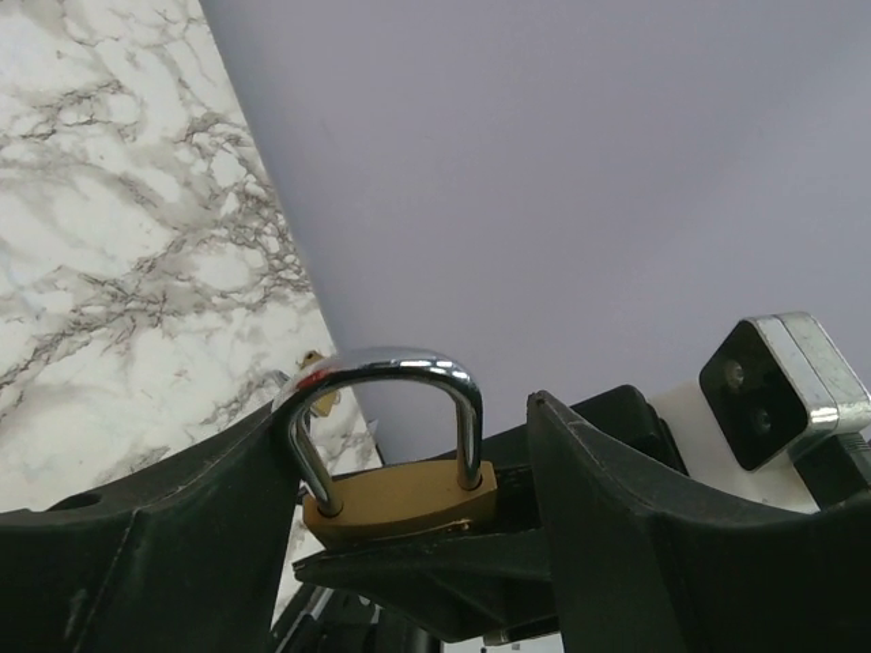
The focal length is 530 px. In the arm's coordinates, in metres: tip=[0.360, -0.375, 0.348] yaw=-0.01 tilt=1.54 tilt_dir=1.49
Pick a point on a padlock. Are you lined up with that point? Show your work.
Padlock: at (413, 497)
Going straight down, the gripper lands: left of the image
Offset right in the image: about 0.019 m
Offset up in the image: about -0.021 m
Image right, in the arm's axes = (cos(yaw), sin(yaw)) = (cos(-0.01), sin(-0.01)) = (1.000, -0.010)
Image up, in the arm's axes = (-sin(yaw), cos(yaw)) = (0.010, 1.000)
Move = offset right * image right + offset up * image up = 0.019 * (1.000, -0.010) + (-0.021) * (0.010, 1.000) = (0.019, -0.021) m
Target = tip + move = (0.360, -0.375) + (0.019, -0.021) = (0.379, -0.396) m
Distance to move = sqrt(0.019^2 + (-0.021)^2) = 0.028 m
Lined up (within 0.02 m)? 0.028 >= 0.02, so no
